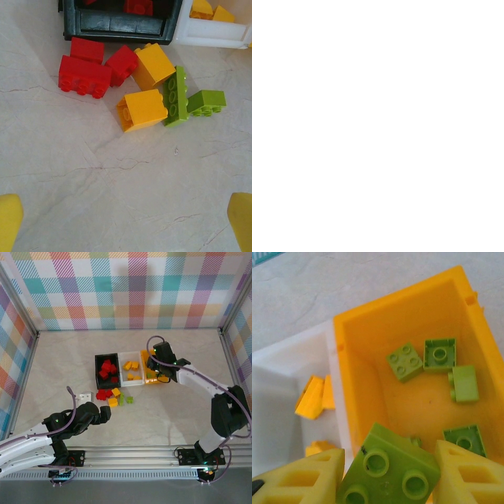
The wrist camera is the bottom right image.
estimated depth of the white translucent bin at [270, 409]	23 cm
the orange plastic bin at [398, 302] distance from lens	18 cm
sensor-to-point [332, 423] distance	26 cm
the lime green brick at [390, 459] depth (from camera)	7 cm
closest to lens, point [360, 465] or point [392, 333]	point [360, 465]
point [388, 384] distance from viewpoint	24 cm
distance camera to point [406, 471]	7 cm
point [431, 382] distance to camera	22 cm
